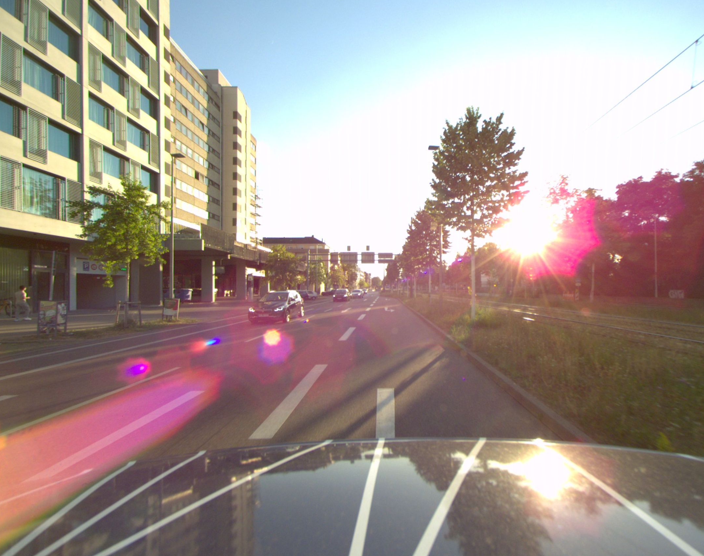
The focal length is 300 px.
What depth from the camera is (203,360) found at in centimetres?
776

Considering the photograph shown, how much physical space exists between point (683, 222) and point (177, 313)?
121 feet

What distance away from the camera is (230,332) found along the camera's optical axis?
1293 centimetres

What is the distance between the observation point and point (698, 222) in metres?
19.6

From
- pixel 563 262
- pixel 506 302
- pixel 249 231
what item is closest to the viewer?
pixel 506 302

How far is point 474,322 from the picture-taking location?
9860mm

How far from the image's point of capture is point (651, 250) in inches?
1059

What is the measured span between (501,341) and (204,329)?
41.6ft

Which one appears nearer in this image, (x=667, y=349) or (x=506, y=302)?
(x=667, y=349)

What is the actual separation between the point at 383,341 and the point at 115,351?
8113mm

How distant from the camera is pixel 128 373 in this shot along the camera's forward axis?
6.97 metres

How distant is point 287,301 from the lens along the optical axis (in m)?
16.5

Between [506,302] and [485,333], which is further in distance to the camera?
[506,302]

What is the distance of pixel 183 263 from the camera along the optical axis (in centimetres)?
3663

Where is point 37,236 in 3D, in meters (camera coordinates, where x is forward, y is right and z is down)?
(17.34, -16.06, -2.06)

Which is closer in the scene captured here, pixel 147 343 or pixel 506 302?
pixel 147 343

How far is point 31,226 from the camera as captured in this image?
16.5m

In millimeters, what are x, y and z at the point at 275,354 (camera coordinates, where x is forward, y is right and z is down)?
(8153, -1982, 2045)

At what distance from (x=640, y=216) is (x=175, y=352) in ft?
136

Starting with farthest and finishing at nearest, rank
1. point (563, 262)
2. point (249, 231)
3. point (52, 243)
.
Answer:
point (249, 231) → point (563, 262) → point (52, 243)

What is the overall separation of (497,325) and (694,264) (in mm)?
25979

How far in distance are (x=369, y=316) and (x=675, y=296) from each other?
1119 inches

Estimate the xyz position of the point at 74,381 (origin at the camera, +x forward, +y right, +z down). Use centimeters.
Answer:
(652, -548, 208)
